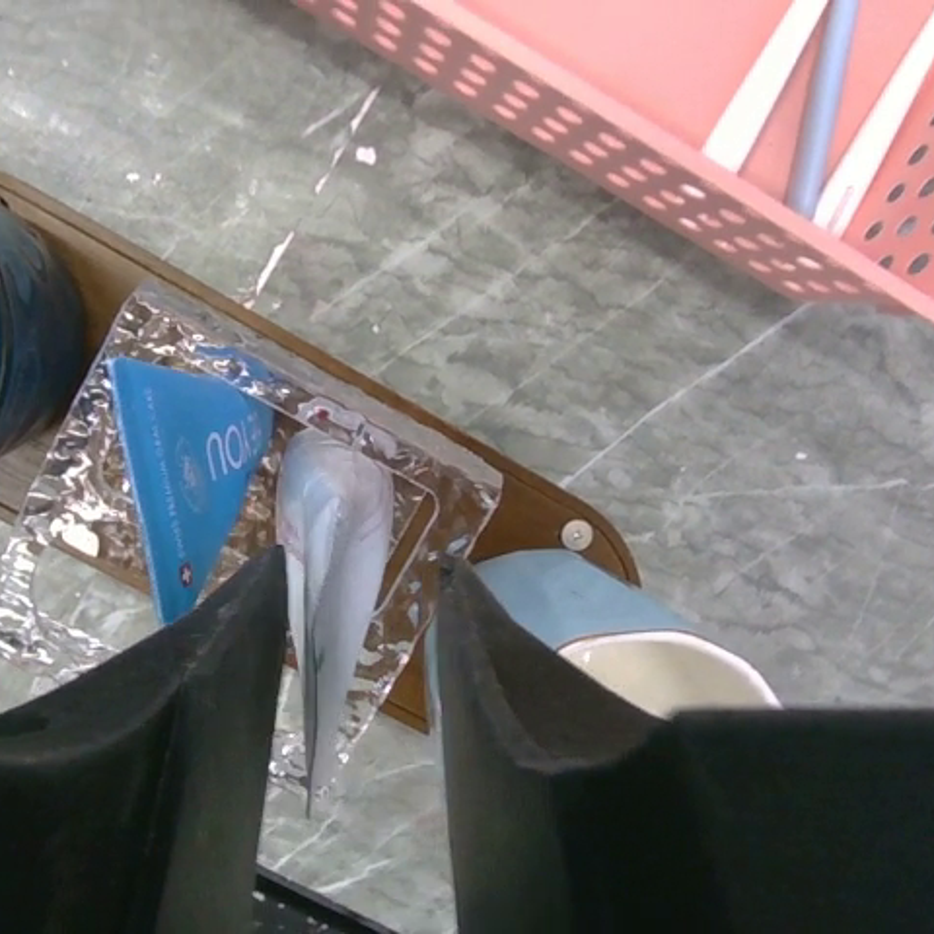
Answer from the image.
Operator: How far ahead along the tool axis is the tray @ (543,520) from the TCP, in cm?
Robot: approximately 9.4 cm
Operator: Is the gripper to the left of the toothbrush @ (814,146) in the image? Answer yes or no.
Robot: yes
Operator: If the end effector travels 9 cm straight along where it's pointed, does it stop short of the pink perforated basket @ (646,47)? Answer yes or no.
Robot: yes
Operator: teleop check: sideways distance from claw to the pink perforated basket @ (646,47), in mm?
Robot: right 96 mm
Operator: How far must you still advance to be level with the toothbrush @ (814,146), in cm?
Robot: approximately 19.5 cm
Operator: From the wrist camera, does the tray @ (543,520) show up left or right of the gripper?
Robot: right
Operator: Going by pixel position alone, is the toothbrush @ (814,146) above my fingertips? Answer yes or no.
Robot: yes
